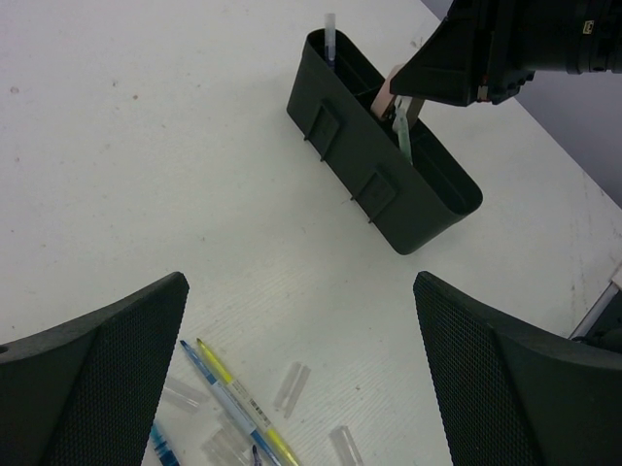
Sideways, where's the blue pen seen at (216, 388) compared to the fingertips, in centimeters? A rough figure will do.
left 7

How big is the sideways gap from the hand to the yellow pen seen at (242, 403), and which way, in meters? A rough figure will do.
left 0.05

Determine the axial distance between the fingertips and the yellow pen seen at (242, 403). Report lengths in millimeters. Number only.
22

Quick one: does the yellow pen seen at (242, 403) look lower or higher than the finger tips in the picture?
lower

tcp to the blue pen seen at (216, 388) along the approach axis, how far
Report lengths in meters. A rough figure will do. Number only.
0.03

